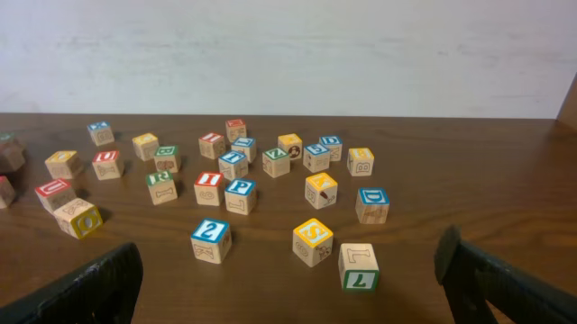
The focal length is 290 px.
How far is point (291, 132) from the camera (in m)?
0.54
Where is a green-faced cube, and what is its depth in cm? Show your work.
Pixel: (275, 157)
Edges: (276, 148), (276, 176)
Span in pixels = 176 - 148 = 28 px
Actual span ≈ 4.1 cm
Depth = focal length × actual span / span in pixels = 290 × 4.1 / 28 = 42.5 cm
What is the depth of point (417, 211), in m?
0.35
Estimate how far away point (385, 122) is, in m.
0.58
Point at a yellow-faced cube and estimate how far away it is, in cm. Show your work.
Pixel: (311, 234)
Edges: (297, 226), (326, 256)
Span in pixels = √((326 - 297)² + (256 - 226)²) = 42 px
Actual span ≈ 4.0 cm
Depth = focal length × actual span / span in pixels = 290 × 4.0 / 42 = 27.6 cm
